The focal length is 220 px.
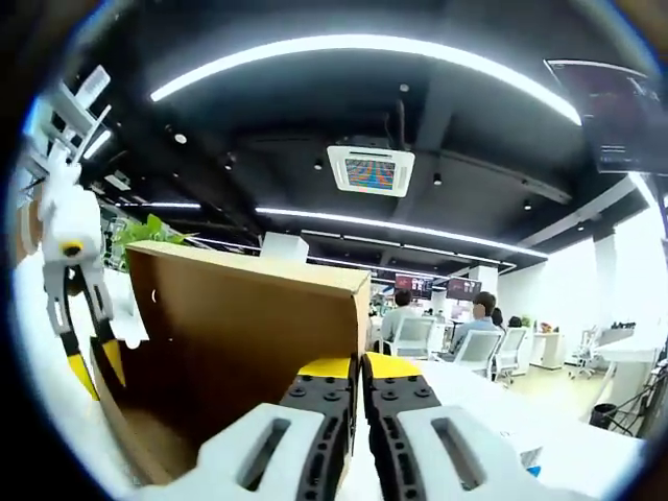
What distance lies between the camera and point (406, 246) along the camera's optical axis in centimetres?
506.3

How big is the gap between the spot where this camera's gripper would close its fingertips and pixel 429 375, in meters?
0.687

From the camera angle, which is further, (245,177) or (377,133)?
(245,177)

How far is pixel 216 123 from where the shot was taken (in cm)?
207.6

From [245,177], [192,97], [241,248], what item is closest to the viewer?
[192,97]

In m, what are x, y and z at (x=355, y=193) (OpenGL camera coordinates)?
(0.077, 0.973, -3.427)

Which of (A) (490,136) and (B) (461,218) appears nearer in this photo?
(A) (490,136)

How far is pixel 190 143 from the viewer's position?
2.337 m

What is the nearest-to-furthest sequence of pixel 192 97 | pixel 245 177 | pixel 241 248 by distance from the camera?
1. pixel 192 97
2. pixel 245 177
3. pixel 241 248

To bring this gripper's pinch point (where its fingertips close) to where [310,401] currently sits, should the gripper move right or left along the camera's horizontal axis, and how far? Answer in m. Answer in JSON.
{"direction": "left", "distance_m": 0.025}

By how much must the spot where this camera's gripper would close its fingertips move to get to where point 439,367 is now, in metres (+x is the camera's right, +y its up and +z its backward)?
(0.348, -0.401, -0.623)

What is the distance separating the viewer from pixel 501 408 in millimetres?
325

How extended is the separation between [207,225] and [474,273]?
7128 millimetres

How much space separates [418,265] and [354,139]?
165.38 inches

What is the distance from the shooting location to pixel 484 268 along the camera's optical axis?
5.168 metres

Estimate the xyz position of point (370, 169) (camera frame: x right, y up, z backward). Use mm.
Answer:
(233, 1022, -2508)

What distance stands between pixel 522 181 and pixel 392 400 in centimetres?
350.1

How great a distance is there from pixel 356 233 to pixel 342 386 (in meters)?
4.851

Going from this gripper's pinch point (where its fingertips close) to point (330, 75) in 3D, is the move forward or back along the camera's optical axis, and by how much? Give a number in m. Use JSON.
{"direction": "forward", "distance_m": 1.450}

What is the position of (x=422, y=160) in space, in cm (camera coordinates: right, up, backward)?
(90.9, 120.0, -251.7)

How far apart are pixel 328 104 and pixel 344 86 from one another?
11.84 inches

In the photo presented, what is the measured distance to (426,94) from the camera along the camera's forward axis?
164.0 centimetres

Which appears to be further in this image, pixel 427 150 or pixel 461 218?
pixel 461 218

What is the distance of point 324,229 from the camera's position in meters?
4.960

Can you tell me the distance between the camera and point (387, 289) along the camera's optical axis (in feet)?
16.864

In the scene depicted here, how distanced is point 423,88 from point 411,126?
532 millimetres

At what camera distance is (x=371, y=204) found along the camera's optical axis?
12.016 ft
